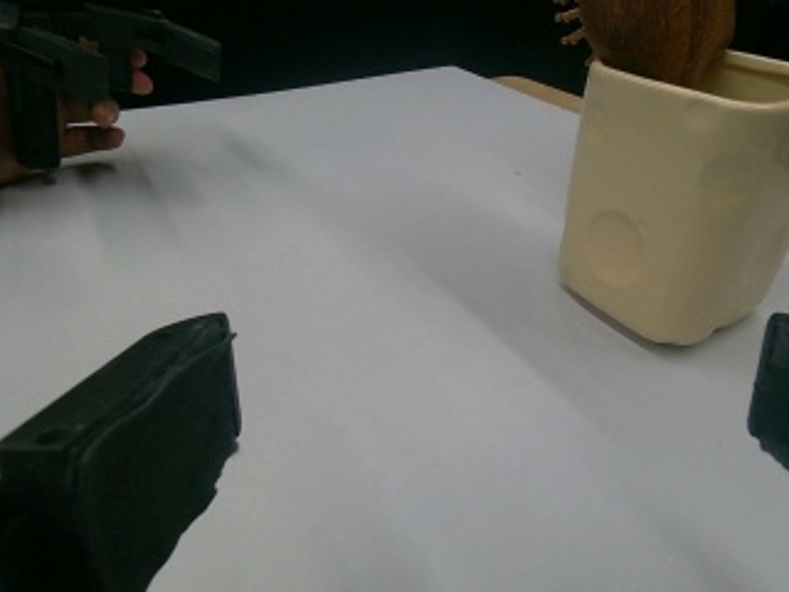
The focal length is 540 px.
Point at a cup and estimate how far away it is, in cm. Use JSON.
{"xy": [696, 201], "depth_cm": 19.4}
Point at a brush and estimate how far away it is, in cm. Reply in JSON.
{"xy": [652, 38], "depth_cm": 21.0}
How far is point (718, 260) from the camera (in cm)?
20.7
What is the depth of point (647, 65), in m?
0.216
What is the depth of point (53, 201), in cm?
34.7
